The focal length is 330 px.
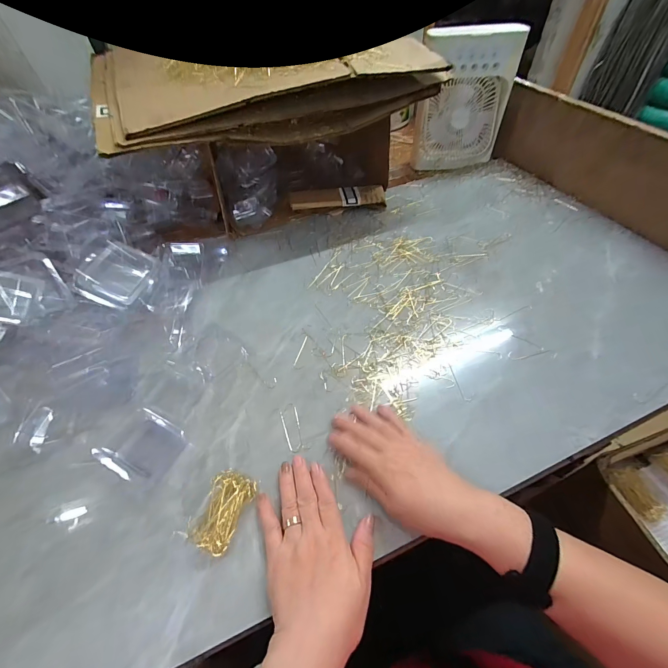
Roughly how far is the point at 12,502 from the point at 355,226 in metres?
0.65

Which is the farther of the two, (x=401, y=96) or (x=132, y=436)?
(x=401, y=96)

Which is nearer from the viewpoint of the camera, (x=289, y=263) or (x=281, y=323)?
(x=281, y=323)

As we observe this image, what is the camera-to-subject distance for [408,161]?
2.834 ft

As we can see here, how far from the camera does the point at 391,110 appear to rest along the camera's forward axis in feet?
1.83

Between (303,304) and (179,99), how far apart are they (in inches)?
13.51

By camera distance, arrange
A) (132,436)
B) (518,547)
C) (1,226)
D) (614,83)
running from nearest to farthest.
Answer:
(518,547)
(132,436)
(1,226)
(614,83)

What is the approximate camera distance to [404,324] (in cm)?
48.8

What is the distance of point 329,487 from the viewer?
34.1 centimetres

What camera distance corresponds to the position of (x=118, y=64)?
56.4 centimetres

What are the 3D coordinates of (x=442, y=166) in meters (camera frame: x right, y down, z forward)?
(0.279, -0.430, 0.838)

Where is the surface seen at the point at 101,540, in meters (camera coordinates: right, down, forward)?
(-0.238, 0.212, 0.335)

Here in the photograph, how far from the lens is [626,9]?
3.815 ft

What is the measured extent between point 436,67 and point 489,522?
2.110 ft

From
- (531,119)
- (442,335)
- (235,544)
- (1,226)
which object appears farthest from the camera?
(531,119)

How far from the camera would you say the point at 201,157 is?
61.9cm

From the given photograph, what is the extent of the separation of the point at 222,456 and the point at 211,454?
1.3 cm

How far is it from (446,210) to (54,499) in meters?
0.78

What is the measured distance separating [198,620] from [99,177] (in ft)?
2.09

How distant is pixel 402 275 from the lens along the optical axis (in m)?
0.56

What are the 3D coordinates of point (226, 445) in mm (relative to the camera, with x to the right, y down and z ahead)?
(-127, 132, 386)

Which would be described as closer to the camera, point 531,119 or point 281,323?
point 281,323

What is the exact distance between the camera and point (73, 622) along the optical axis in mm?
294
